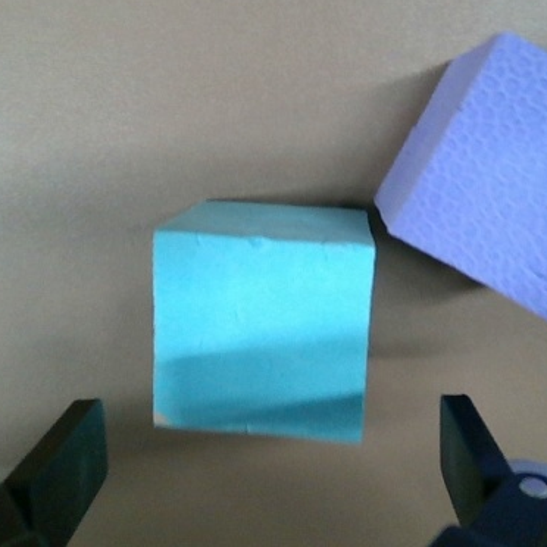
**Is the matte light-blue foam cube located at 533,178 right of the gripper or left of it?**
right

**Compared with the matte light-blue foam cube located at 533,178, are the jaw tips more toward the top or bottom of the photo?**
bottom

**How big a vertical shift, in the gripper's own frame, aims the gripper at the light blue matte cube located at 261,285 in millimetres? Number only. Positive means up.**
36

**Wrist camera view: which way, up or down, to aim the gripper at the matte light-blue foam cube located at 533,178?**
up

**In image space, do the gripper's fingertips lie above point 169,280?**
no

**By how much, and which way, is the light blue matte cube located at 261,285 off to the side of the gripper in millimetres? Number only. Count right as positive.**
-3

